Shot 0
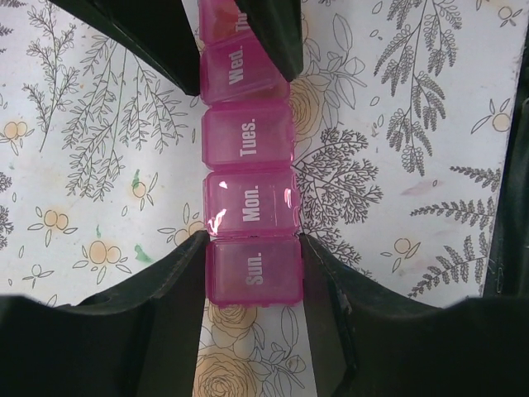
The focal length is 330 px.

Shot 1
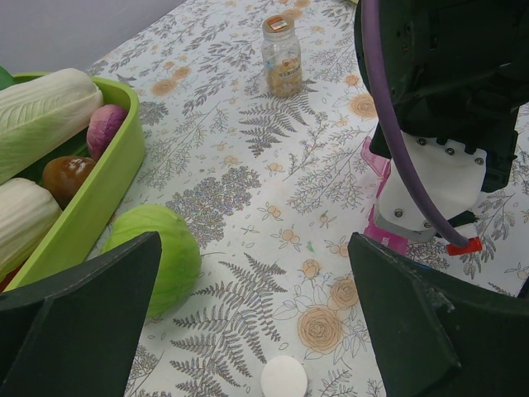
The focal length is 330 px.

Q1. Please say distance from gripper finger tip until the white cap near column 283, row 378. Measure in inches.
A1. 7.1

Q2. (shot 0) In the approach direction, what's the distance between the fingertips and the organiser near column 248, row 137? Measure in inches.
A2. 1.0

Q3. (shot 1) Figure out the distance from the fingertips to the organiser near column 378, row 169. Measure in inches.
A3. 10.2

